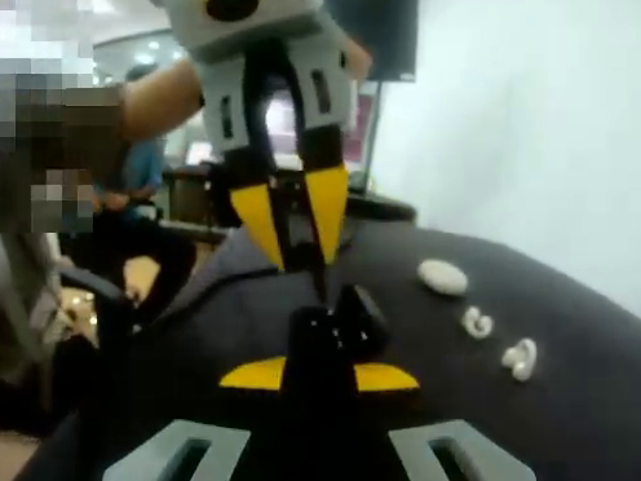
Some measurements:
farther of point (292, 286) and point (485, 78): point (485, 78)
point (188, 309) depth estimate (centimeters): 17.5
point (467, 239) z-depth (centimeters): 67.5
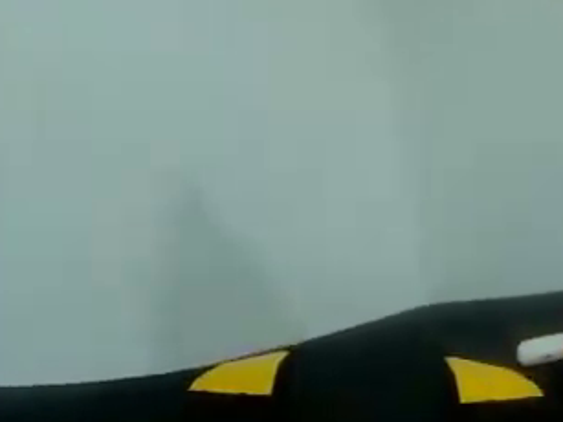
farther of point (420, 261) and point (525, 252): point (420, 261)
point (70, 81) depth estimate (centimeters): 53.3
point (521, 77) z-depth (centimeters): 64.5
